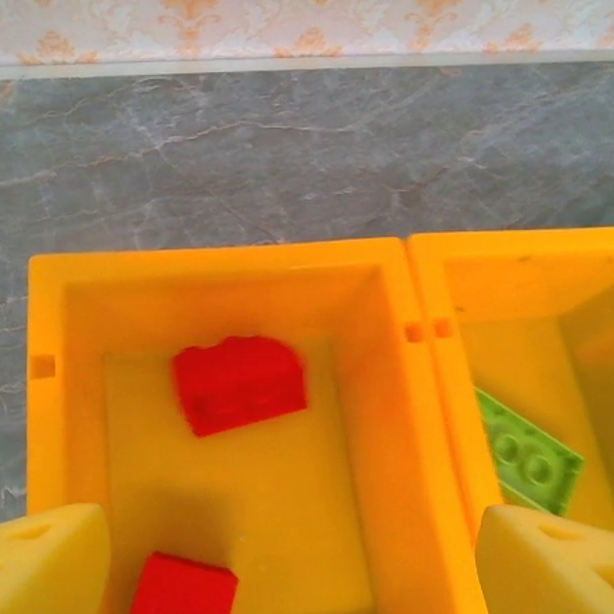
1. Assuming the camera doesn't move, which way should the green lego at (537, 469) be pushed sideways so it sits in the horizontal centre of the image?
left
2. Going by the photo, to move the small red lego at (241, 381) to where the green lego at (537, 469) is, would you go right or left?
right
